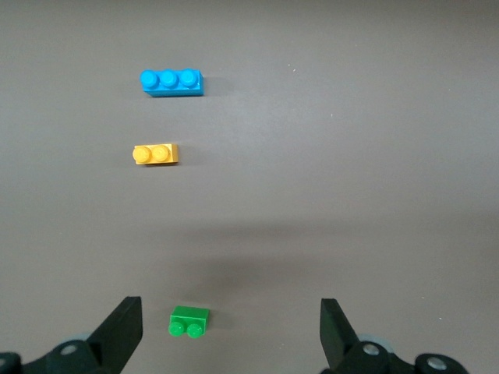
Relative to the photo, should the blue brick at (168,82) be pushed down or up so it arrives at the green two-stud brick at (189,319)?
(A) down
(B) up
A
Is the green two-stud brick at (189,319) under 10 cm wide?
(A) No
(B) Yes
B
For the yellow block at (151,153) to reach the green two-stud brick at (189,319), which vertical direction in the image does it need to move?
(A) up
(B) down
B
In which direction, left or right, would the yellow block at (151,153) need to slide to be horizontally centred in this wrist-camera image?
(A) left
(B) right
B
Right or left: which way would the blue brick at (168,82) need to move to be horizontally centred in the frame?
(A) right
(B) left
A
